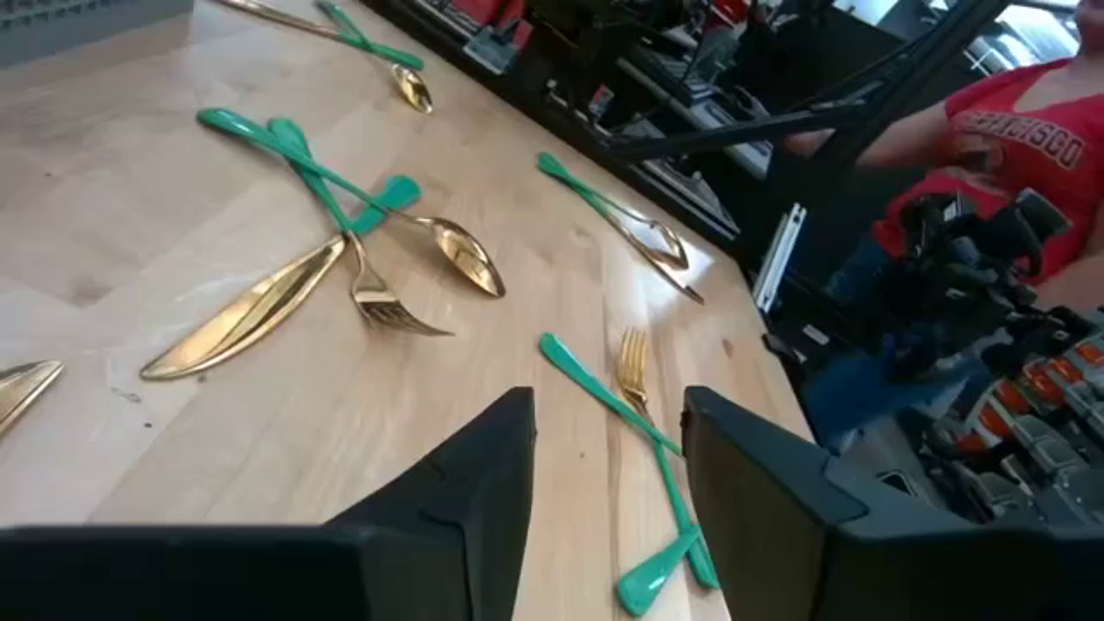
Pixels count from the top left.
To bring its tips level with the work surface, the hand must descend 13.0 cm.
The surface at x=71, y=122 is 0.0 cm above the work surface.
